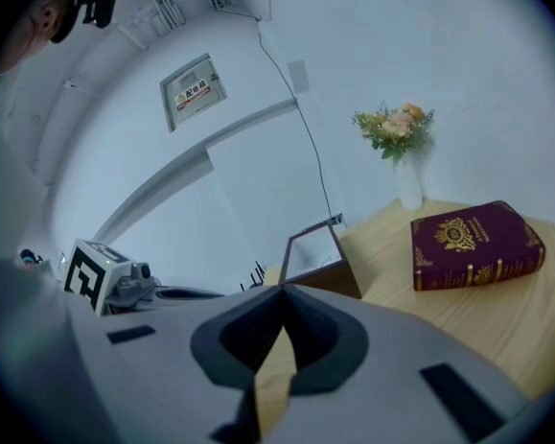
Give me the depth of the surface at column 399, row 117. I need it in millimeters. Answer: 254 mm.
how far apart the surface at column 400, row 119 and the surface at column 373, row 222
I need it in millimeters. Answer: 317 mm.
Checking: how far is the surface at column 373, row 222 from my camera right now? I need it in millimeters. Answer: 426 mm.
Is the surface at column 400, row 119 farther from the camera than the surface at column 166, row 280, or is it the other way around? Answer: The surface at column 166, row 280.
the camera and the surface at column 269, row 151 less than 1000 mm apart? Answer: Yes.
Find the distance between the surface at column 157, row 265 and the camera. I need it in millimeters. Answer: 1158 mm.
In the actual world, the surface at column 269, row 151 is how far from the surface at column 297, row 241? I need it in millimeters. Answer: 674 mm.
